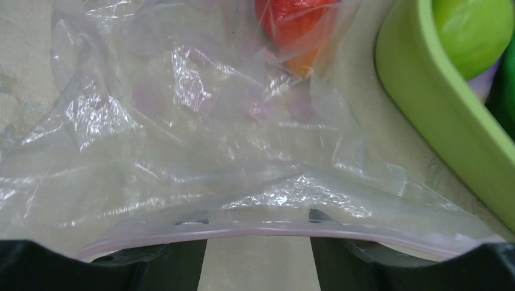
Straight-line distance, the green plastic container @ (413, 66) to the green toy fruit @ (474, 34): 3.9cm.
